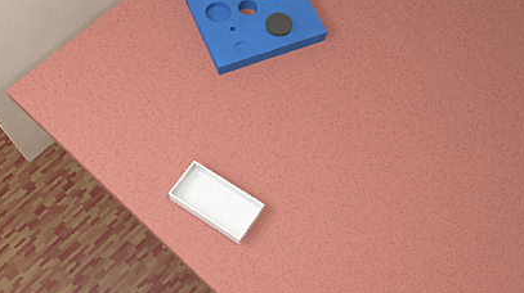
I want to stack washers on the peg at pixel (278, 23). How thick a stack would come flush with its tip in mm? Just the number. 7
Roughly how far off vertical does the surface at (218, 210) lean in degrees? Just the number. 90
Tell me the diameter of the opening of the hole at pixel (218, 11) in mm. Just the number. 46
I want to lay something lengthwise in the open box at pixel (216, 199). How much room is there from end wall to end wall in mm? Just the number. 125
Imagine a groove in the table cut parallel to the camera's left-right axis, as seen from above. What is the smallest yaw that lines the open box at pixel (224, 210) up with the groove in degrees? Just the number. 33
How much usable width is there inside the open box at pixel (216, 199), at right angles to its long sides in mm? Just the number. 62
